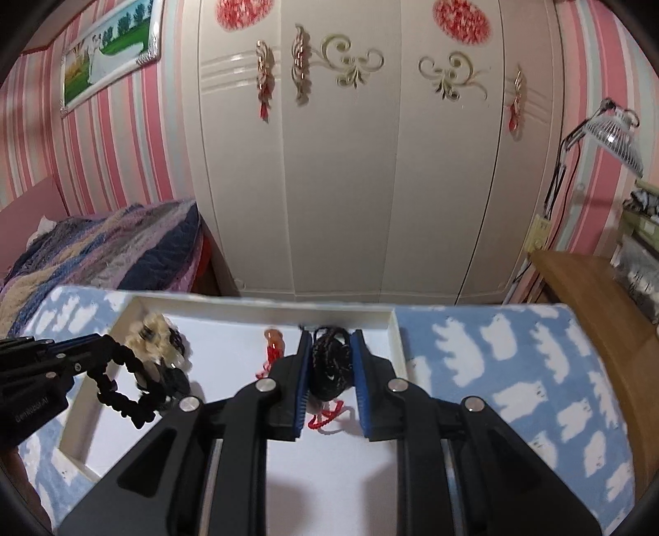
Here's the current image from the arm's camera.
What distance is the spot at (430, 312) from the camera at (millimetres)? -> 296
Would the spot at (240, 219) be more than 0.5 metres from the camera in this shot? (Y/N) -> Y
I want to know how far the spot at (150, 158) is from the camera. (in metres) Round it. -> 1.34
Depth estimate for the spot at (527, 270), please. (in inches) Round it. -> 33
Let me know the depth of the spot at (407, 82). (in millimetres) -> 652
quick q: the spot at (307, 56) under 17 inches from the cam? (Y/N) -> N
